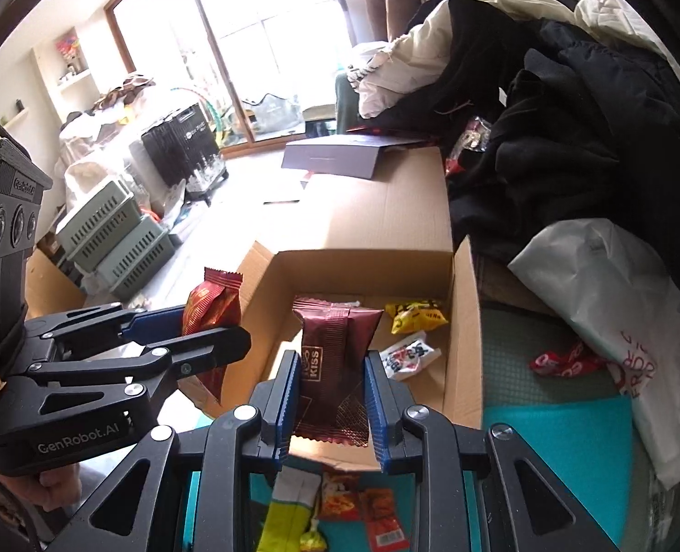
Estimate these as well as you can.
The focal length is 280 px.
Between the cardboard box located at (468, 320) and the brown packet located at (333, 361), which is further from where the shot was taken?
That's the cardboard box.
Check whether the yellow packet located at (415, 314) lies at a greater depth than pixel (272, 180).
nope
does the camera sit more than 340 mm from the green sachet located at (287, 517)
nope
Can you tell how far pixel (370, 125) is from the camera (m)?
It's about 0.603 m away.
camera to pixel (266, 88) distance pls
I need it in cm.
That's 234.2 cm.
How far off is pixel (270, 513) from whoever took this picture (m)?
Looks like 0.217 m.
